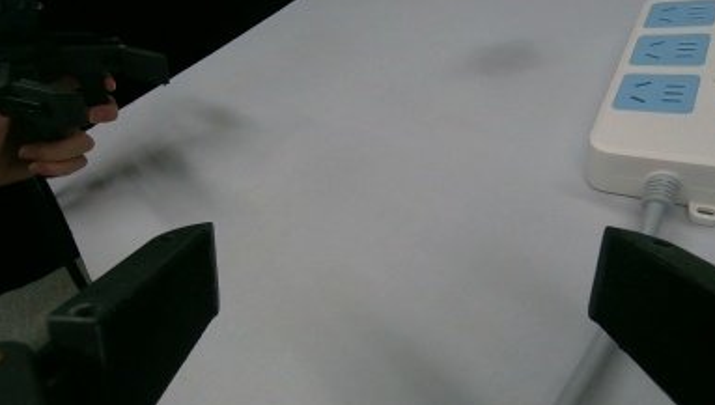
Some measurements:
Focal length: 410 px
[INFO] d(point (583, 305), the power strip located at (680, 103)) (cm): 11.4
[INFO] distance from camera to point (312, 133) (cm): 34.3
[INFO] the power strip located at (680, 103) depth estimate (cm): 19.8
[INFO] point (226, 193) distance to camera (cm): 32.3
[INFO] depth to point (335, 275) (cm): 23.1
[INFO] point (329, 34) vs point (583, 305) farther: point (329, 34)
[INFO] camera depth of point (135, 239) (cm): 31.9
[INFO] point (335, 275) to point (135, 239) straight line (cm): 18.5
